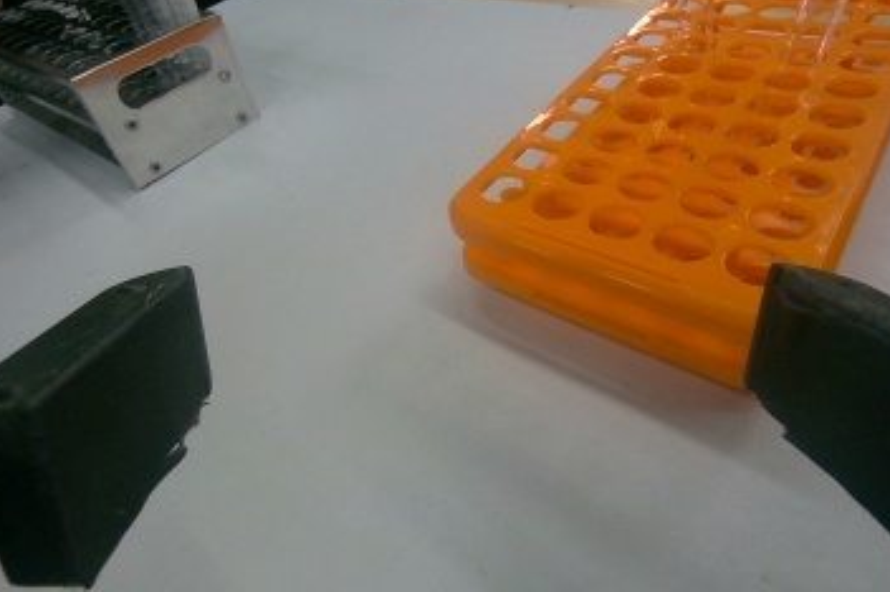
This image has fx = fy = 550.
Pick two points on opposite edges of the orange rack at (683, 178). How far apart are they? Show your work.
Physical span ≈ 12.6 cm
Opposite edges: (580, 77), (860, 201)
Apparent span = √((860 − 580)² + (201 − 77)²) = 306 px
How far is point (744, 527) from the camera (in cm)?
15.8
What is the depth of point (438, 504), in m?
0.18
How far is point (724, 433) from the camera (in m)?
0.18
